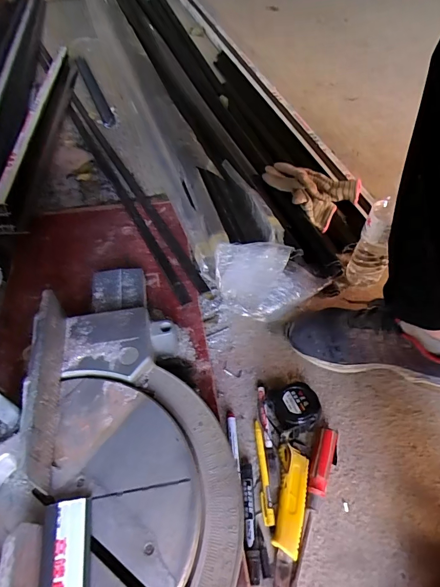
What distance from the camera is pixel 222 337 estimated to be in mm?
628

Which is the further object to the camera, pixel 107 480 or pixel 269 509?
pixel 269 509

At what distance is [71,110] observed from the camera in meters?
1.036

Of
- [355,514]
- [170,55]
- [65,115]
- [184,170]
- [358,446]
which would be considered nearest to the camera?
[355,514]

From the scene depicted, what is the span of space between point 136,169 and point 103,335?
20.41 inches

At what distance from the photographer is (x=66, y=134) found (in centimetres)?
94.8

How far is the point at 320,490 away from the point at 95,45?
1.397m

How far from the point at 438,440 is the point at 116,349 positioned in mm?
466

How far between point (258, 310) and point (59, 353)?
31.1cm

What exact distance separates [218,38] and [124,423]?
1.343 meters

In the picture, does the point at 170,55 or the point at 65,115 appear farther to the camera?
the point at 170,55

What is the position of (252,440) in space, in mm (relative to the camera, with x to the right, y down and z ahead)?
(46, 205, 524)

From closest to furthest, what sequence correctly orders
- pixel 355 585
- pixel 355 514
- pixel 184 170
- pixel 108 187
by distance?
pixel 355 585
pixel 355 514
pixel 184 170
pixel 108 187

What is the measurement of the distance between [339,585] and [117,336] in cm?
39.2

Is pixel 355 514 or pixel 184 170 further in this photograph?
pixel 184 170

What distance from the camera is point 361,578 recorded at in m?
0.427

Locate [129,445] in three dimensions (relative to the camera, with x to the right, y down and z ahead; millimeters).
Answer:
(-100, 168, 412)

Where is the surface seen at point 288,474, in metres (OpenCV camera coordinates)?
(0.087, 0.232, 0.479)

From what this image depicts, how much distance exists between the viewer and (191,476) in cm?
39.3

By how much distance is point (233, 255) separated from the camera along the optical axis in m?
0.615

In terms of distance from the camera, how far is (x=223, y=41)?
1.282m

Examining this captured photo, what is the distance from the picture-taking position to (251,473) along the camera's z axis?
0.484 meters

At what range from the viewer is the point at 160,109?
898mm
